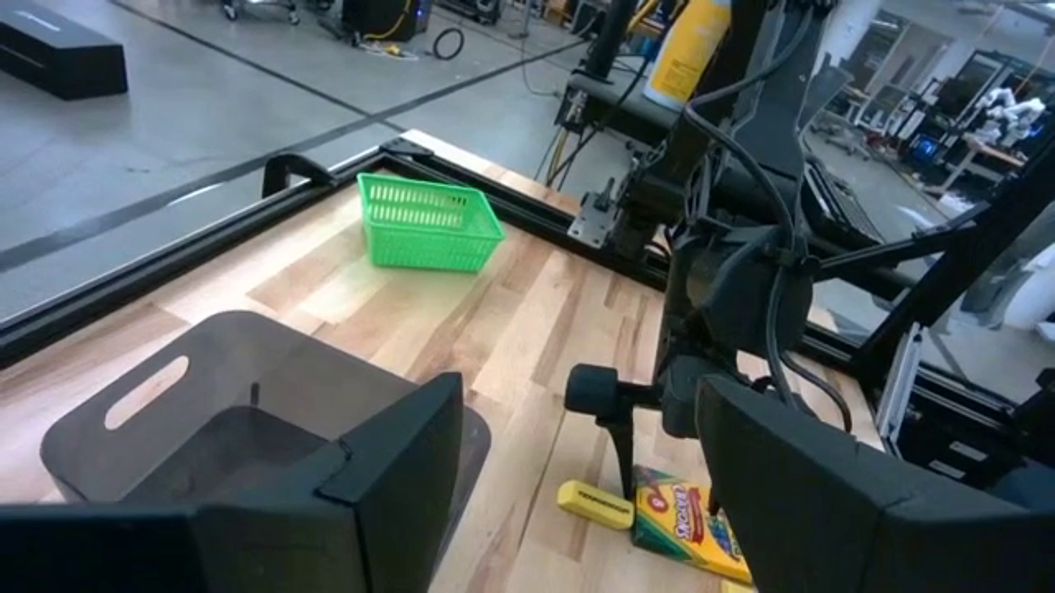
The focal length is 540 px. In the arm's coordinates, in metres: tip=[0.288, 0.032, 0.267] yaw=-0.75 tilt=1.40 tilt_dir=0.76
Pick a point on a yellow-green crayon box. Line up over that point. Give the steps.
Yellow-green crayon box: pixel (679, 532)
Spot straight below the gripper: below the image
Offset right in the image: about 0.194 m
Offset up in the image: about 0.176 m
Image right, in the arm's axes = (cos(yaw), sin(yaw)) = (cos(-0.75), sin(-0.75)) = (0.732, -0.682)
Image up, in the arm's axes = (-sin(yaw), cos(yaw)) = (0.682, 0.732)
Move = offset right * image right + offset up * image up = 0.194 * (0.732, -0.682) + 0.176 * (0.682, 0.732) = (0.262, -0.003) m
Target = tip + move = (0.288, 0.032) + (0.262, -0.003) = (0.550, 0.029) m
Distance to move = sqrt(0.262^2 + (-0.003)^2) = 0.262 m
Lined up before moving (within 0.02 m)? 0.262 >= 0.02, so no
